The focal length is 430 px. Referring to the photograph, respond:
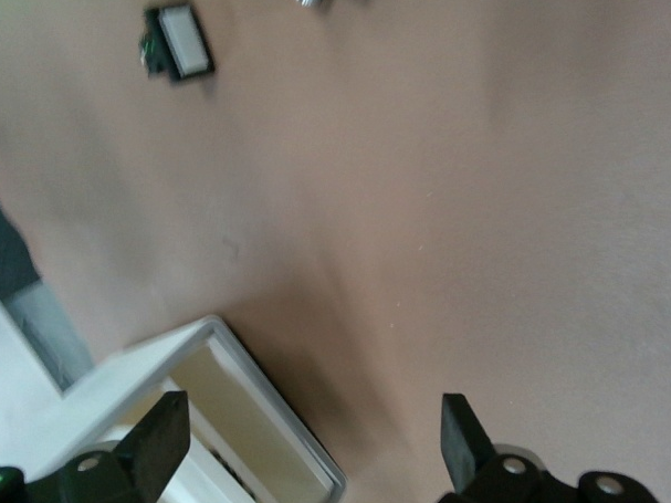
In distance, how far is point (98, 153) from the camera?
458mm

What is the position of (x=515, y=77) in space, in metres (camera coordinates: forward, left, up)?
(0.219, -0.093, 0.090)

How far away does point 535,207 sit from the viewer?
24.6 cm

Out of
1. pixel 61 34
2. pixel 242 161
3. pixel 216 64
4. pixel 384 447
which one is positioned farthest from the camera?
pixel 384 447

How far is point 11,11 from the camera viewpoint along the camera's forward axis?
413 mm

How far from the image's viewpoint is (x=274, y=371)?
49.7 cm

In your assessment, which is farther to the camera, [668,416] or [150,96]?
[150,96]

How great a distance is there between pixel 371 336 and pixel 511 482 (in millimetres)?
281

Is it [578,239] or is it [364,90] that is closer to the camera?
[578,239]

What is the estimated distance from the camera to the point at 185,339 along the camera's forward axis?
1.489 ft

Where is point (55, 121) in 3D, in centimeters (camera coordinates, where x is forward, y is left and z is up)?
(47.1, 30.6, 14.3)

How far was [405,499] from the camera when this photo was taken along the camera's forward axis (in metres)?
0.492

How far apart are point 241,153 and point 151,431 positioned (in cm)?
26.1

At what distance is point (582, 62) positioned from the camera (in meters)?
0.201

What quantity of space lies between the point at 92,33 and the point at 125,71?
0.136 feet

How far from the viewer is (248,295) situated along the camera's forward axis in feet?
1.459

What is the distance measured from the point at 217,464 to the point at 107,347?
43.0cm

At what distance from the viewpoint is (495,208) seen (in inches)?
10.18

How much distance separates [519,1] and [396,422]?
0.366 metres

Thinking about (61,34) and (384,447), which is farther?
(384,447)

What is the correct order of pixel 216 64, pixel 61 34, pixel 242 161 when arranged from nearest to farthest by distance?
1. pixel 216 64
2. pixel 242 161
3. pixel 61 34

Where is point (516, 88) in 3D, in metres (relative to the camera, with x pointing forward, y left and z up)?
(0.221, -0.094, 0.085)

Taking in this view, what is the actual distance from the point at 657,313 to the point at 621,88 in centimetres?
12.9
